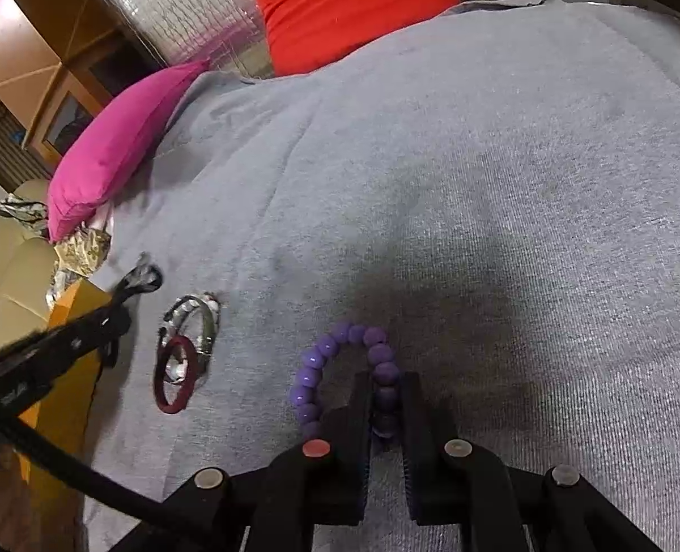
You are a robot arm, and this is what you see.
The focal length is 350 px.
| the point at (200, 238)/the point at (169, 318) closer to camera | The point at (169, 318). |
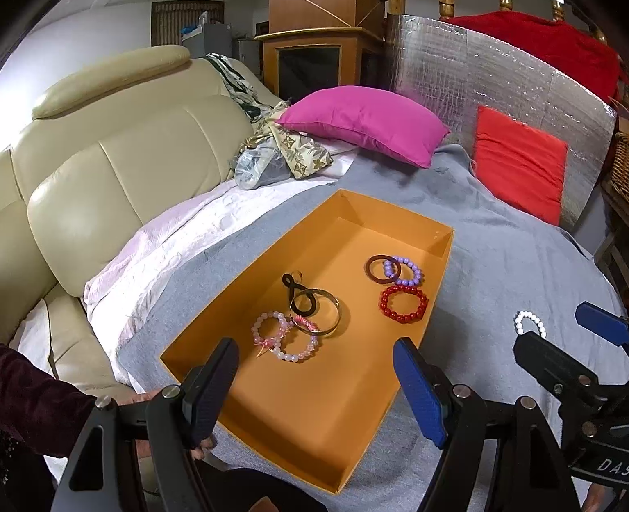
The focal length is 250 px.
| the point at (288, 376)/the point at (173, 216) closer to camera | The point at (288, 376). |
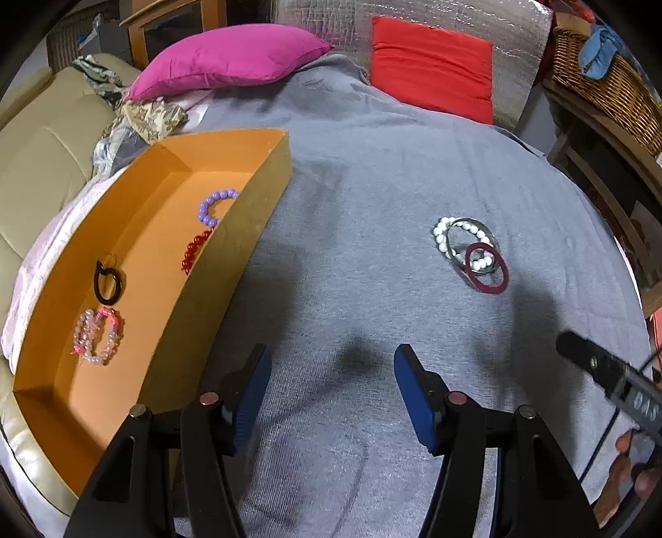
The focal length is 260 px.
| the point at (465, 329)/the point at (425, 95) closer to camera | The point at (465, 329). |
